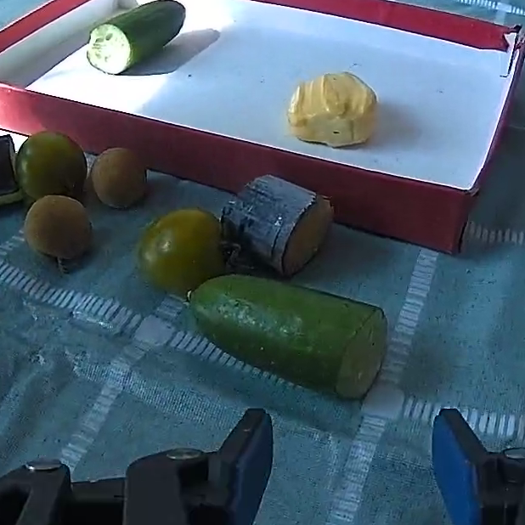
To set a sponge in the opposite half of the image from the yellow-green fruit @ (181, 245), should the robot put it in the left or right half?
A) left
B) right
B
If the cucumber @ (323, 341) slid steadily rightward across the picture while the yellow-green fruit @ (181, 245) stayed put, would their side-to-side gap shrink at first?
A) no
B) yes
A
